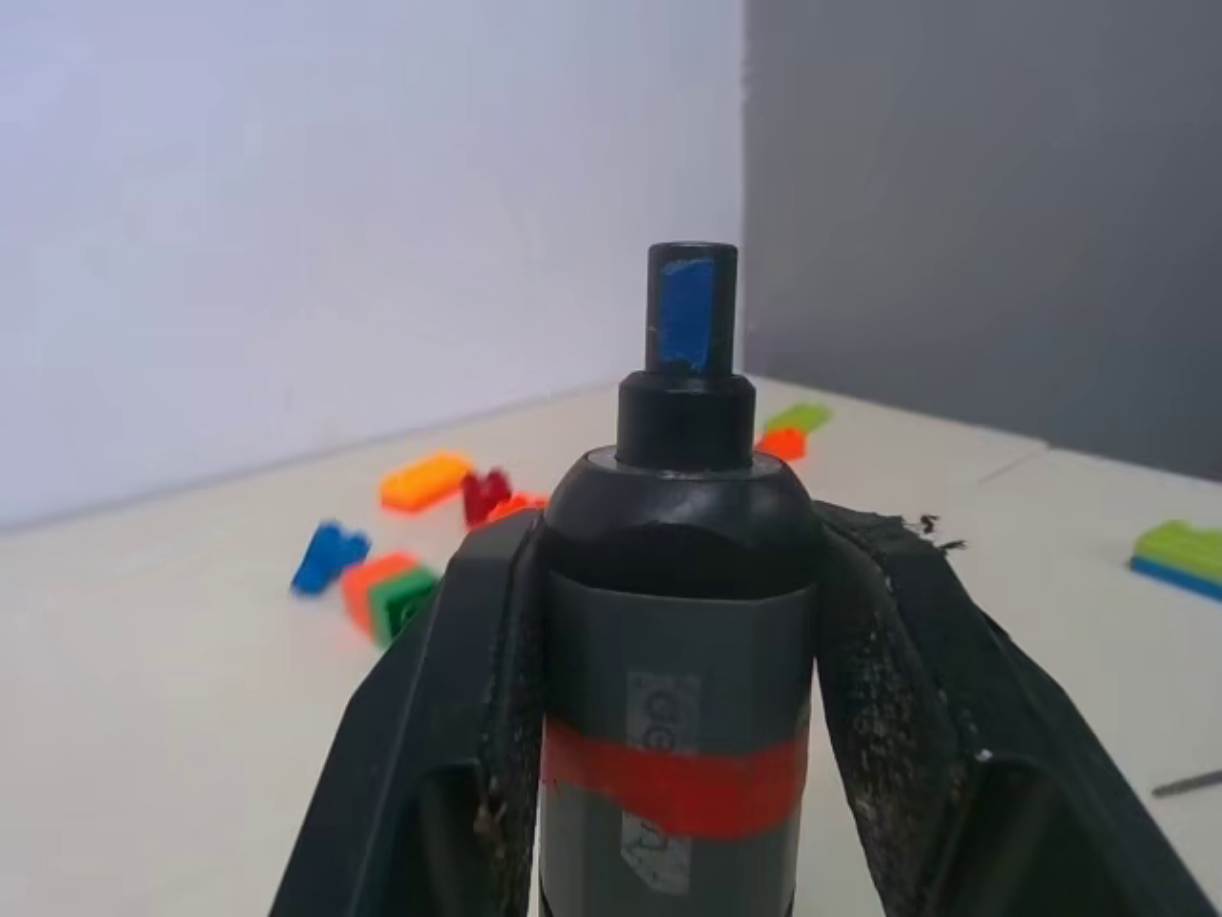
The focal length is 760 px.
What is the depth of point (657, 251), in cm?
8.4
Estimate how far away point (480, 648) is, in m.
0.068
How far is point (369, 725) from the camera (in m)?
0.064
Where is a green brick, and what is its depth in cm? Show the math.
Location: (401, 597)
Edge pixels: (373, 625), (423, 568)
Apparent size = √((423 - 373)² + (625 - 568)²) = 76 px
Actual size ≈ 3.5 cm
Depth = focal length · actual size / apparent size = 760 · 3.5 / 76 = 35.0 cm
